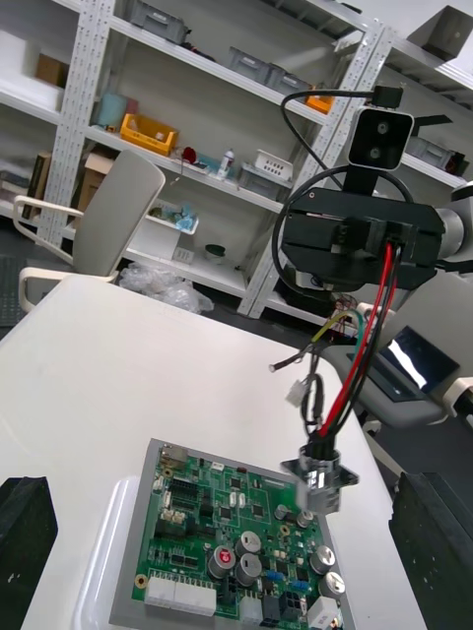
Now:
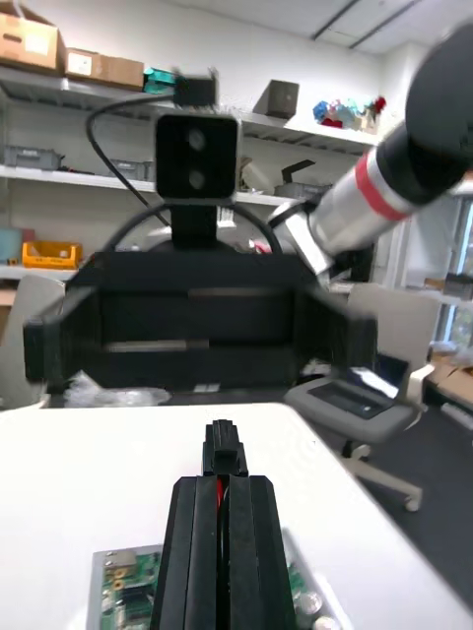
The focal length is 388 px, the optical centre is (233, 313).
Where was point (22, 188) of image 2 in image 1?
[140, 53]
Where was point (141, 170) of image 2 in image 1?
[264, 72]
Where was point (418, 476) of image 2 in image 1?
[416, 469]
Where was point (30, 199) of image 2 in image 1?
[144, 68]
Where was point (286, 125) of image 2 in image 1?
[439, 67]
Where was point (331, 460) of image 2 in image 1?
[357, 430]
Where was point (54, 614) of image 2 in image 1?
[95, 464]
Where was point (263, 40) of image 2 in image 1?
out of view
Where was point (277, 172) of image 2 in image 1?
hidden
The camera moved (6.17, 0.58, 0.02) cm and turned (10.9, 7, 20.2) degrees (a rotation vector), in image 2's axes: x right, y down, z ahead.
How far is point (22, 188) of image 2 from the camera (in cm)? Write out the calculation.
Match in image 1: (140, 53)
Lens distortion: small
Corrected for the turn = (140, 53) rotated by (-10.9, -7, -20.2) degrees = (31, 190)
Disparity in x = 31 - 22 = 9 px, too small to triangulate
Depth ~ 266.4 cm
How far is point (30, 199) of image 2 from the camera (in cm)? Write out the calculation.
Match in image 1: (144, 68)
Lens distortion: small
Corrected for the turn = (144, 68) rotated by (-10.9, -7, -20.2) degrees = (39, 202)
Disparity in x = 39 - 30 = 9 px, too small to triangulate
Depth ~ 269.5 cm
